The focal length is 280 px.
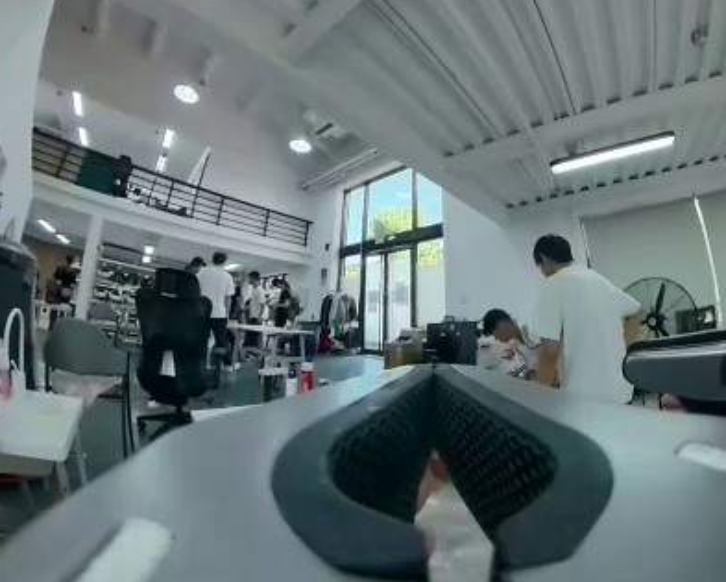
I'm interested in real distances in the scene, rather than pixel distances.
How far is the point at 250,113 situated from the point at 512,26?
7.31 meters

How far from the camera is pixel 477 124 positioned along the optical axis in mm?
2062

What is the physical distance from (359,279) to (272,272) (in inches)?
110.77

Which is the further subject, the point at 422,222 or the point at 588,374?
the point at 422,222

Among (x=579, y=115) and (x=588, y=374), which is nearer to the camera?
(x=588, y=374)

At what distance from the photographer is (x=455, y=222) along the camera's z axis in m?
4.87

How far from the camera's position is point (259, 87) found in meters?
5.45

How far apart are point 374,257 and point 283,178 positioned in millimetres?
3717

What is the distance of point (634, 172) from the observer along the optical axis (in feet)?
7.63

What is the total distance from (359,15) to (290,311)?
4.96 m

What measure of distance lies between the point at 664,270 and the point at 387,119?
13.758 feet

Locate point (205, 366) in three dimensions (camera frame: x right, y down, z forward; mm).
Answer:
(-1076, 537, 1916)

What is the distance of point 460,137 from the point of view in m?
2.29

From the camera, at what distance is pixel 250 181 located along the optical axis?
7293mm

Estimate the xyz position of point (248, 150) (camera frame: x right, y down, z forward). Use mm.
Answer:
(-3302, -3650, 7057)

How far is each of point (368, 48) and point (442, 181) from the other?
1703mm

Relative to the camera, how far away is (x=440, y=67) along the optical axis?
1.49m

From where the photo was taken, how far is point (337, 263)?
25.489ft

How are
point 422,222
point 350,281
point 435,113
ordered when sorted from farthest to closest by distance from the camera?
point 350,281 > point 422,222 > point 435,113

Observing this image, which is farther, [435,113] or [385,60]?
[435,113]

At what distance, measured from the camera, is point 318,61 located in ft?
5.02

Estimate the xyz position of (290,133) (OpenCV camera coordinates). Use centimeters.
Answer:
(-219.0, -422.2, 709.3)

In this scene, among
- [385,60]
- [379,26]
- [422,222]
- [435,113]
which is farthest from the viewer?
[422,222]
